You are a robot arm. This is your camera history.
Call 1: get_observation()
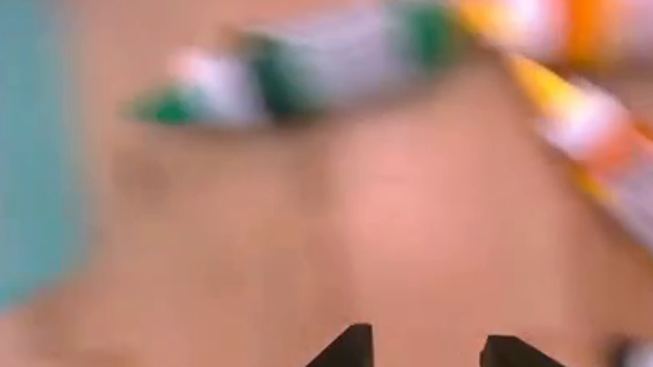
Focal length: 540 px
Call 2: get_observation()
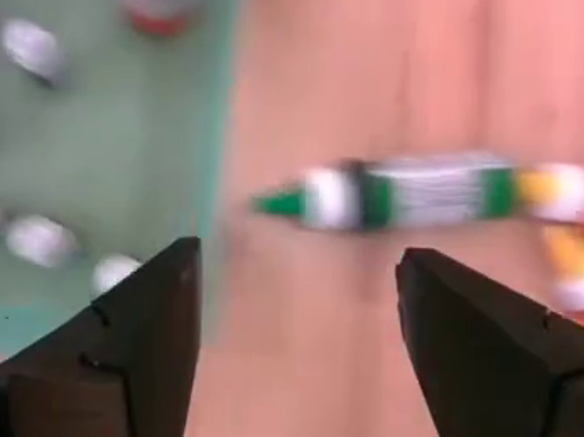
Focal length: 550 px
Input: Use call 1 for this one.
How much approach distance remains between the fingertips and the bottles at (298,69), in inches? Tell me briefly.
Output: About 4.0 inches along the axis.
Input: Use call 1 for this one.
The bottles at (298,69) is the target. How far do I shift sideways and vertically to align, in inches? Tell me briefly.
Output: Move the gripper 1.6 inches left and 2.1 inches up.
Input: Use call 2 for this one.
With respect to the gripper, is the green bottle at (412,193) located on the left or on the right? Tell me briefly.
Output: Looks like right.
